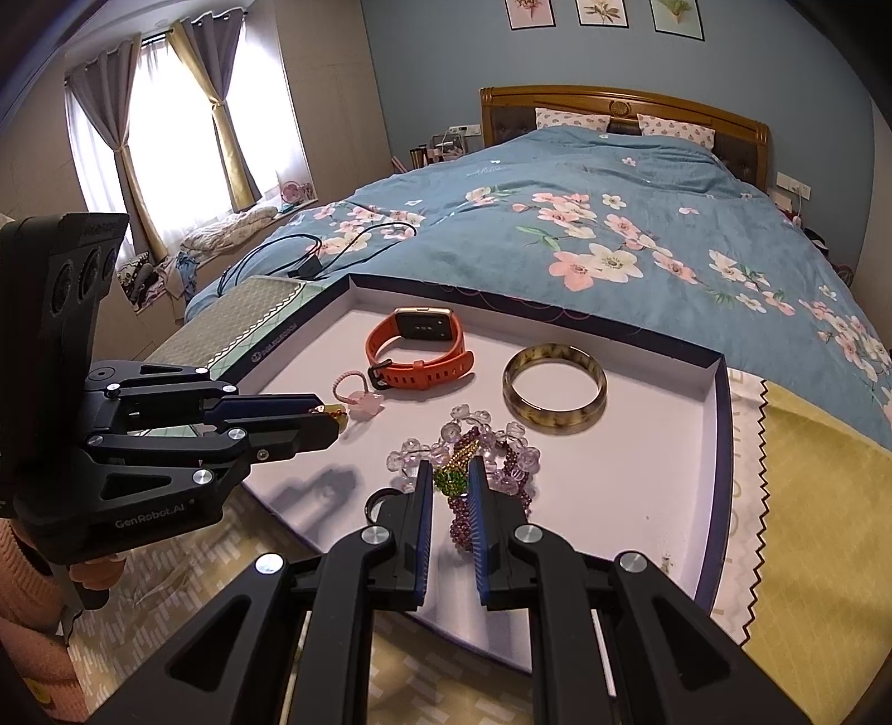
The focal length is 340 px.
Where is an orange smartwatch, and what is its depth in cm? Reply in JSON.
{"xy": [410, 323], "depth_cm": 23.9}
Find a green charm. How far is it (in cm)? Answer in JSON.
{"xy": [450, 482], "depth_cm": 13.2}
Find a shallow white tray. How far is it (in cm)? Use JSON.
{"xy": [639, 482], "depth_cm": 14.7}
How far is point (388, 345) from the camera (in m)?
0.250
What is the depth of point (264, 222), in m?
1.813
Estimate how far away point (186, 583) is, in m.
0.129
